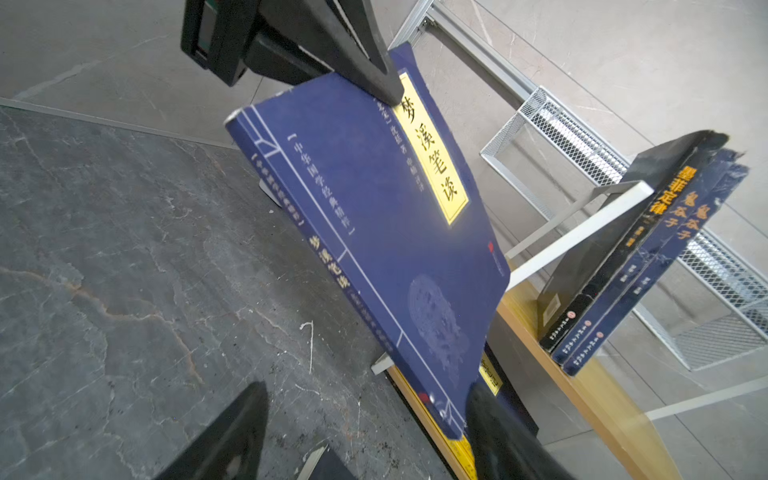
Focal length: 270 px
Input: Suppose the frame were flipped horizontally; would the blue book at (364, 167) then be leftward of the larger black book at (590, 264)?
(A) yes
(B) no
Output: (B) no
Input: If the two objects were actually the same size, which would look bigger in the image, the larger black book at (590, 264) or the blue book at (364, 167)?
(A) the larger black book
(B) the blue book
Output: (B) the blue book
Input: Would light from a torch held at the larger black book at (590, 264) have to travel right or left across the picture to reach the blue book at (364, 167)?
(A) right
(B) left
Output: (B) left
